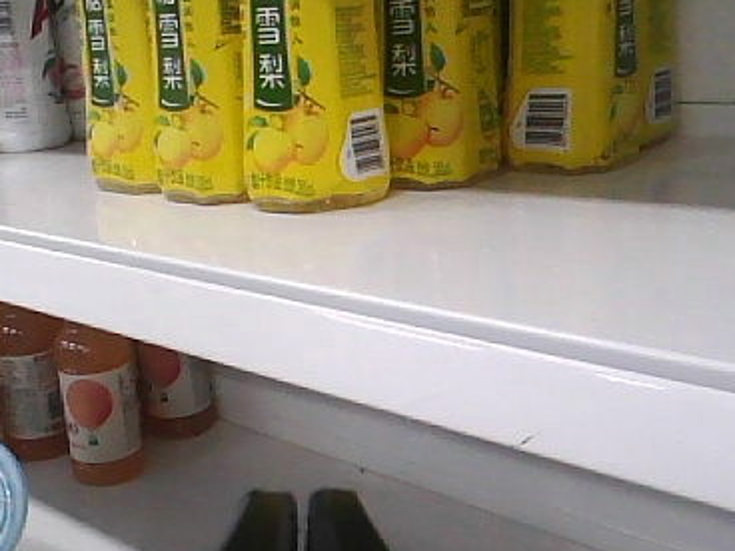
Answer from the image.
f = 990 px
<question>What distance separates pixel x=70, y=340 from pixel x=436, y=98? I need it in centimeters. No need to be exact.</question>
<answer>approx. 46 centimeters</answer>
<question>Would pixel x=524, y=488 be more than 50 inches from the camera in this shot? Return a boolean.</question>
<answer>false</answer>
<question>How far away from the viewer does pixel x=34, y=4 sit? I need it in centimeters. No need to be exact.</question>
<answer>approx. 70 centimeters</answer>
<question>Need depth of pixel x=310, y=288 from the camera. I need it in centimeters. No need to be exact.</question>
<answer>approx. 34 centimeters</answer>
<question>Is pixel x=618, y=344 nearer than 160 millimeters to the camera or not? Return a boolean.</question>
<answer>false</answer>
